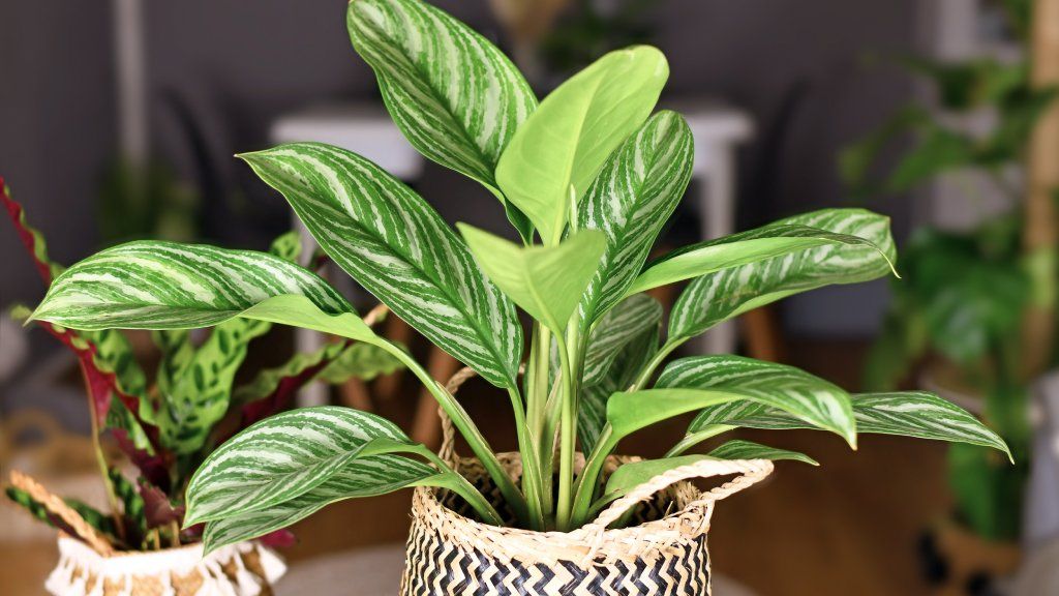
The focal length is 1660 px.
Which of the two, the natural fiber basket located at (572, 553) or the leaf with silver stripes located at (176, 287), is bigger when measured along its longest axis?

natural fiber basket

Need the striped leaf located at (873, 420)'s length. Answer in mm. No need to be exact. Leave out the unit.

176

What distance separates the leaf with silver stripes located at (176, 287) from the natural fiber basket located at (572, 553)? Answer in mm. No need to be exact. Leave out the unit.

268

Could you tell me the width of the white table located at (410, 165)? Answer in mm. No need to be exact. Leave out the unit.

974

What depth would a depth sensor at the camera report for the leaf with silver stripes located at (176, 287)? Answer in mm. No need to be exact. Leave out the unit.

933

